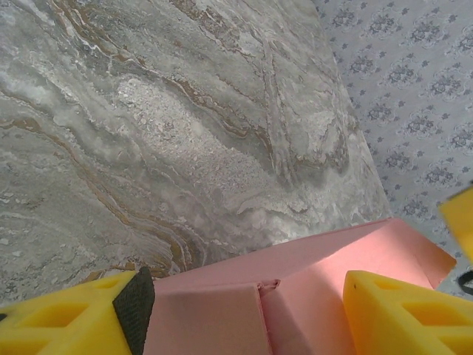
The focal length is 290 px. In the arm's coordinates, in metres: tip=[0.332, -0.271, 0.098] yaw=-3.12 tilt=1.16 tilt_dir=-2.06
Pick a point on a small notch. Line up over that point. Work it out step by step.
Small notch: at (267, 284)
Going straight down, the gripper lands at: (244, 287)
Error right in the image ≈ -0.005 m (measured in the arm's xy plane; from this camera angle, the point appears right of the landing spot)
Error up in the image ≈ -0.001 m
Image right, in the arm's axes = (cos(yaw), sin(yaw)) = (cos(-3.12), sin(-3.12)) = (-1.000, -0.022)
Image up, in the arm's axes = (-sin(yaw), cos(yaw)) = (0.022, -1.000)
Move = error right × image right + error up × image up = -0.005 × (-1.000, -0.022) + (-0.001) × (0.022, -1.000) = (0.005, 0.001) m
Target = tip + move = (0.332, -0.271) + (0.005, 0.001) = (0.337, -0.270) m
Distance to move = √(0.005² + 0.001²) = 0.005 m
Lined up already (within 0.02 m)? 0.005 < 0.02, so yes
